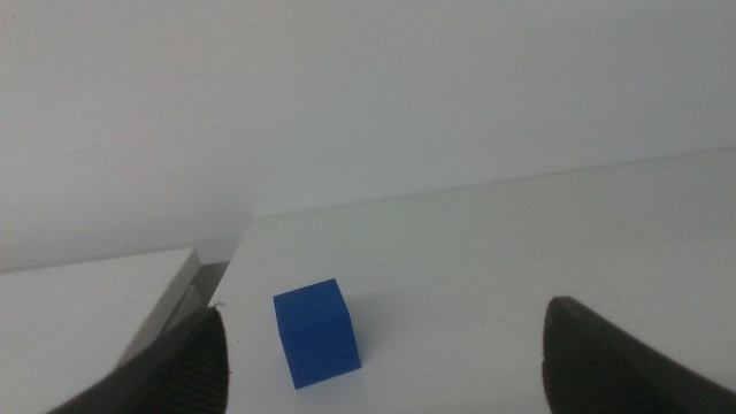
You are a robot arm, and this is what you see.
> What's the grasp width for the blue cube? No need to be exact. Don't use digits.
five centimetres
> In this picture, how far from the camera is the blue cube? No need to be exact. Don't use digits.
thirty-six centimetres
